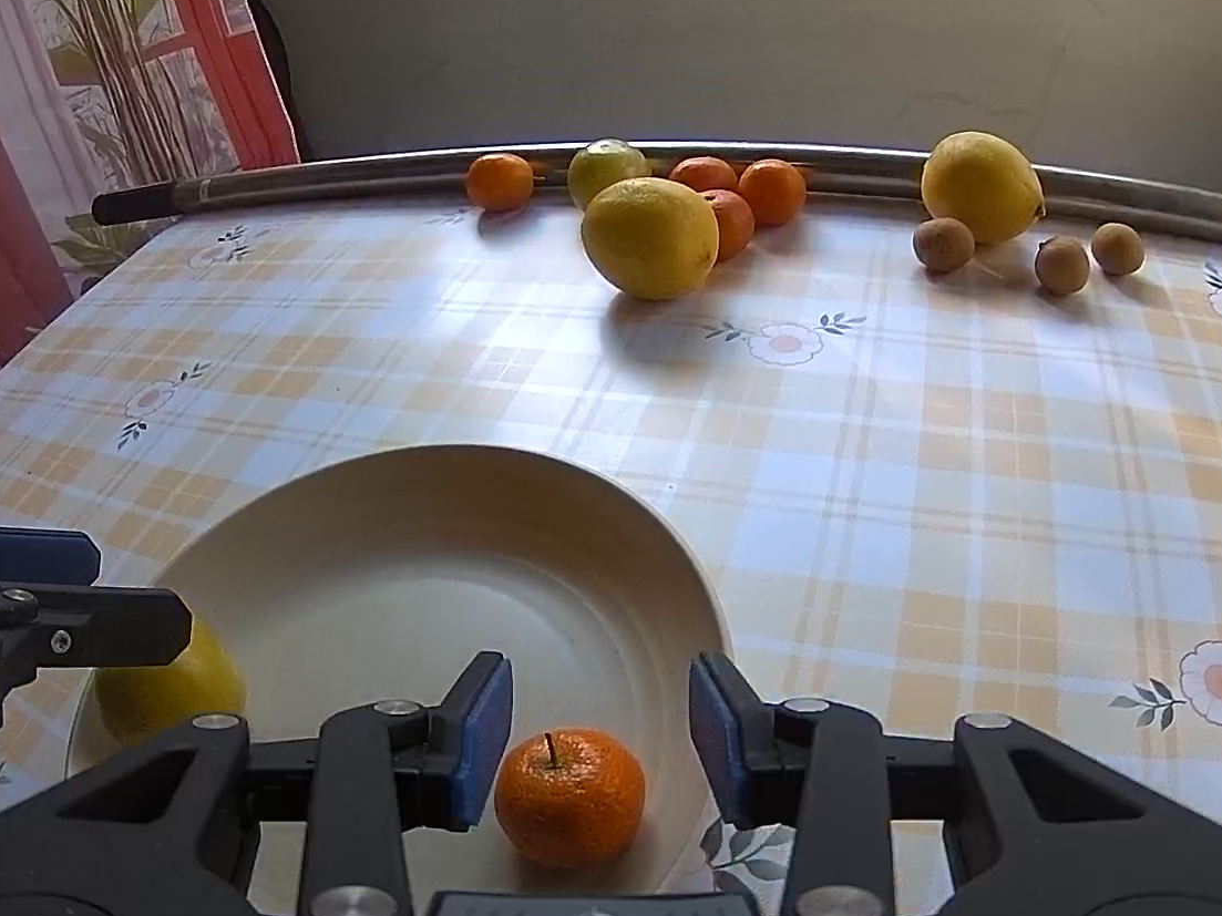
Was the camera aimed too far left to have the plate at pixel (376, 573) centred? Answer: No.
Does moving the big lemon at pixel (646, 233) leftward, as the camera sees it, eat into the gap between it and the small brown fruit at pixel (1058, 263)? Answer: No.
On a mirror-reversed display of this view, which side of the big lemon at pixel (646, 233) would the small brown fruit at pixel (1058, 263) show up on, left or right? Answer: Left.
